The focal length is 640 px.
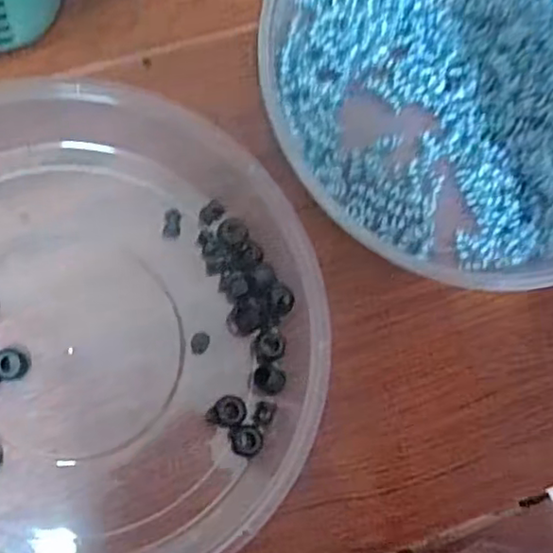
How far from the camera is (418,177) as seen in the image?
355 millimetres

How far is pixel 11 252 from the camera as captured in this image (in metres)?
0.31

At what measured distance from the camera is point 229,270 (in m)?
0.32

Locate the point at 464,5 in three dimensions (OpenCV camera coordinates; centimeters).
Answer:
(9.3, -13.6, 35.7)

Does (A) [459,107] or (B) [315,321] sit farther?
(A) [459,107]

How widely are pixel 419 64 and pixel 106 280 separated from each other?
0.669ft

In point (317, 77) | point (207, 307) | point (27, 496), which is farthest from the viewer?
point (317, 77)

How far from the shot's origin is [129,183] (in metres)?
0.33

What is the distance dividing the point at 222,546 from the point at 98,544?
0.204ft

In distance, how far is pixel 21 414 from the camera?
288mm

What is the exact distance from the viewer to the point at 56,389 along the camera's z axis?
295 mm

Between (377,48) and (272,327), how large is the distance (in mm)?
163

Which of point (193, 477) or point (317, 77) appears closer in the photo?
point (193, 477)

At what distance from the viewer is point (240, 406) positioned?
0.30 m

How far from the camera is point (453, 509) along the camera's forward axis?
0.32 m

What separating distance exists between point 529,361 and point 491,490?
0.07 metres

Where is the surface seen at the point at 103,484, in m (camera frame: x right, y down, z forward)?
(-0.083, 0.100, 0.288)

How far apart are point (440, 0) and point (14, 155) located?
234mm

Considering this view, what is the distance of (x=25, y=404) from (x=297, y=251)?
14.9cm

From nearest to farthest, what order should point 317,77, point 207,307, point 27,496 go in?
point 27,496
point 207,307
point 317,77

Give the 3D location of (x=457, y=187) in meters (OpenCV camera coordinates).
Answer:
(0.095, -0.045, 0.363)

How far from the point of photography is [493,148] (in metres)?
0.36

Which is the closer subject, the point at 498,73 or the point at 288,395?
the point at 288,395
